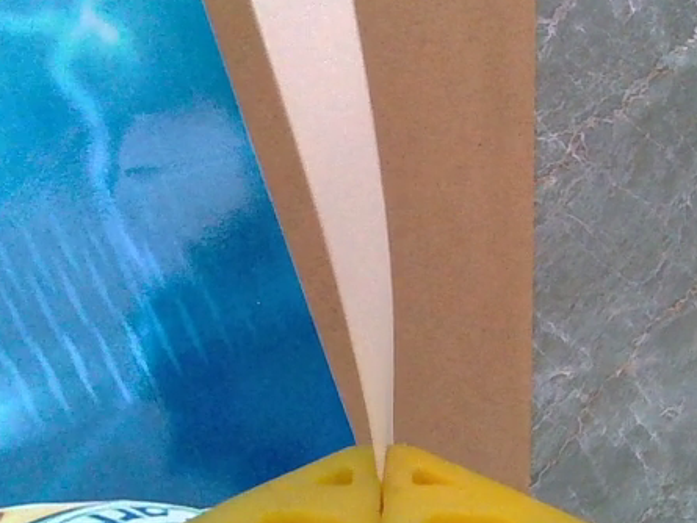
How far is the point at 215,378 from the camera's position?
0.167 m

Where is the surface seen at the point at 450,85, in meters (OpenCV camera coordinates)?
(0.030, -0.051, 0.176)

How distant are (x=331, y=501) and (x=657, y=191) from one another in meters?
0.161

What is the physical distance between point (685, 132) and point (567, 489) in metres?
0.119

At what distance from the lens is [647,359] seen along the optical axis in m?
0.188

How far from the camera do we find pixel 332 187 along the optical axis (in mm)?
171

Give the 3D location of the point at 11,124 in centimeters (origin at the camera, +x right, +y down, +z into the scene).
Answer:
(-8.5, -3.5, 15.9)

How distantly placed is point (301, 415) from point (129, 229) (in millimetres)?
68

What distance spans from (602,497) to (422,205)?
10.6 centimetres

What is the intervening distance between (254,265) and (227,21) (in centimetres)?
6.7

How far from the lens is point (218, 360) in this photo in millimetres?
167

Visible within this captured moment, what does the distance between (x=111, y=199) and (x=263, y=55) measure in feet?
0.183

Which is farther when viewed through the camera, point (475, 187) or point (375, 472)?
point (475, 187)

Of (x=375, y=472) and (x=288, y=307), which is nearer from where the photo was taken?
(x=375, y=472)

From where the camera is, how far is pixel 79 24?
16.1 centimetres

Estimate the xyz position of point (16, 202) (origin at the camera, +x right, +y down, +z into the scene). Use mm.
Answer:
(-84, -15, 159)

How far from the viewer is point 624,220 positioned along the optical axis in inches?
7.36

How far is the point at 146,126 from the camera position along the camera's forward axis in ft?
0.536

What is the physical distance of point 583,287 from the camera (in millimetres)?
185

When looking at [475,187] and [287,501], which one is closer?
[287,501]

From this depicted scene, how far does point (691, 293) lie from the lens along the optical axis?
0.191 meters
